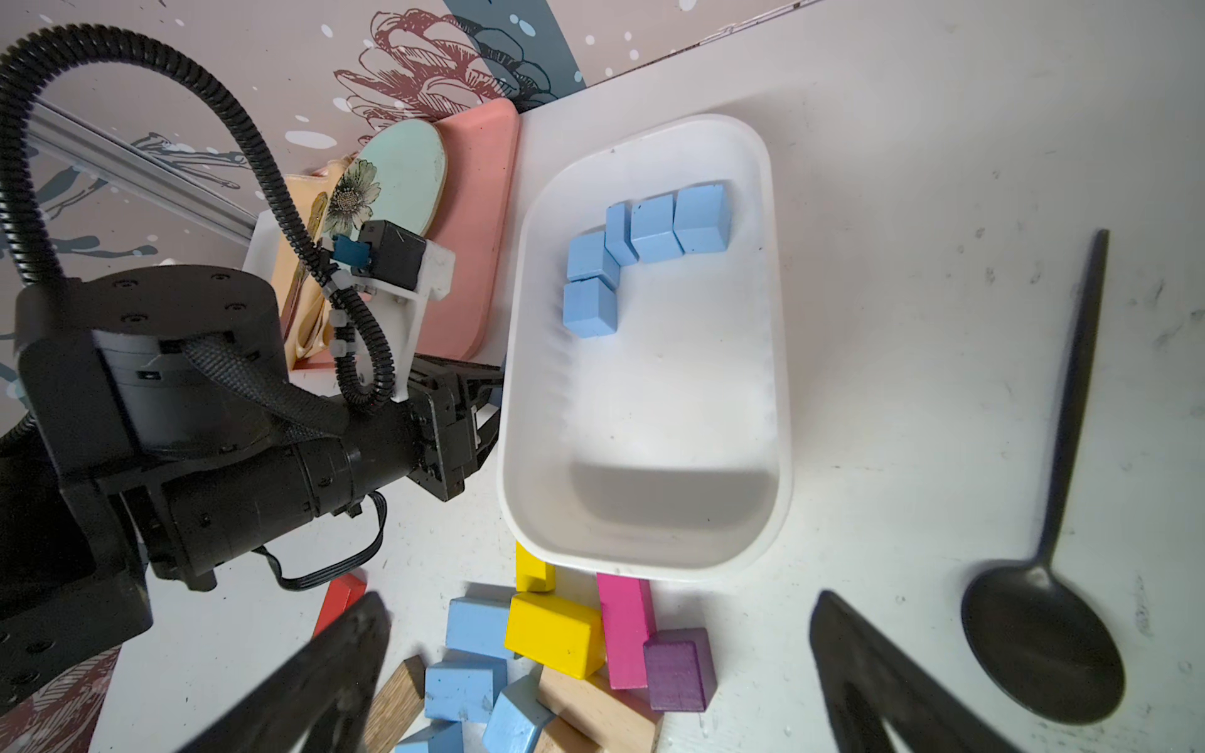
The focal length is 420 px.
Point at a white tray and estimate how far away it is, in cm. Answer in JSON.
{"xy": [646, 440], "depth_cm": 28.4}
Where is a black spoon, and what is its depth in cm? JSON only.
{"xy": [1039, 639], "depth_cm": 17.4}
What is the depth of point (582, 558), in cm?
21.7
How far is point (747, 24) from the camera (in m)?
0.36
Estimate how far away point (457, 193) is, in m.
0.44
